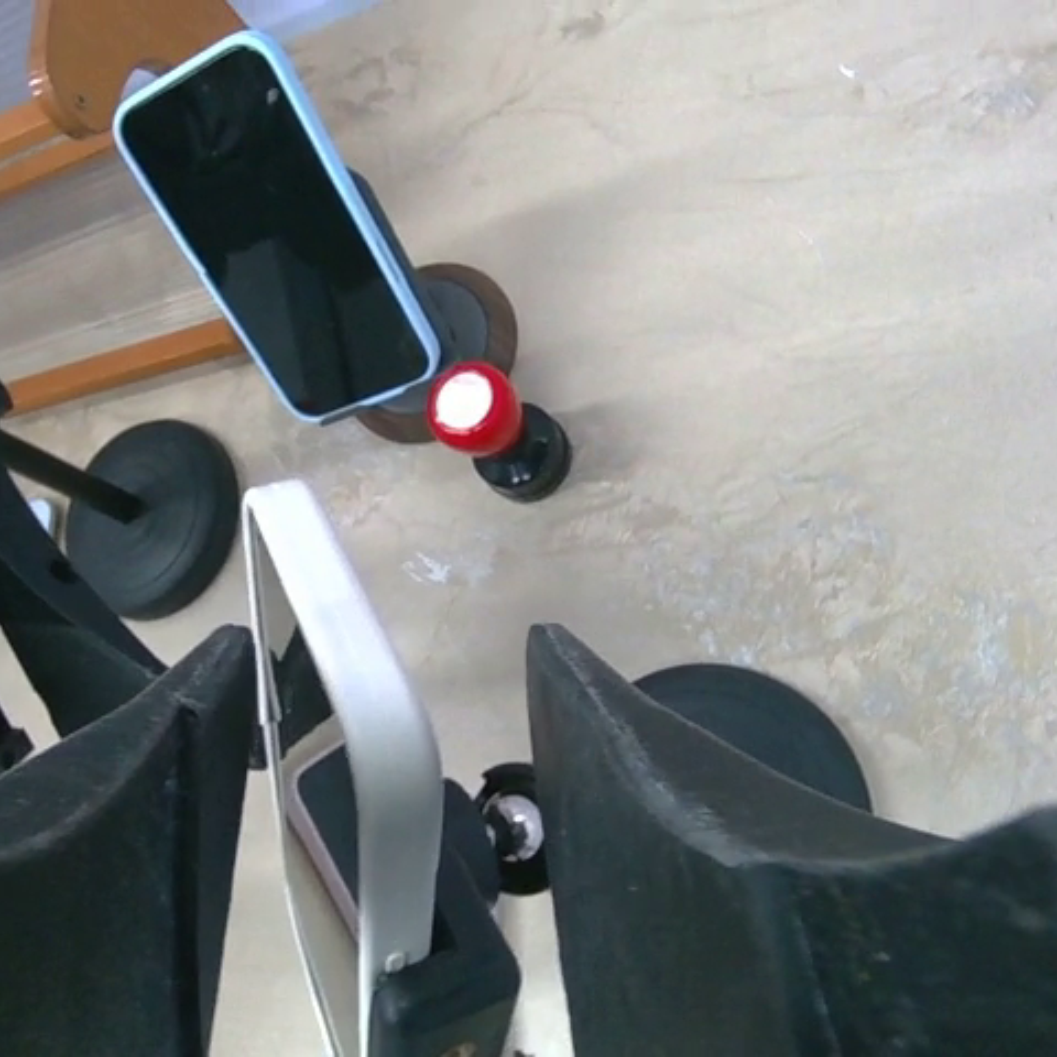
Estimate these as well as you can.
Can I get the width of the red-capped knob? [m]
0.036 meters
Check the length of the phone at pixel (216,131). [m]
0.149 meters
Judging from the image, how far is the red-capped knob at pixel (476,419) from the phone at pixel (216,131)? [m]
0.145 meters
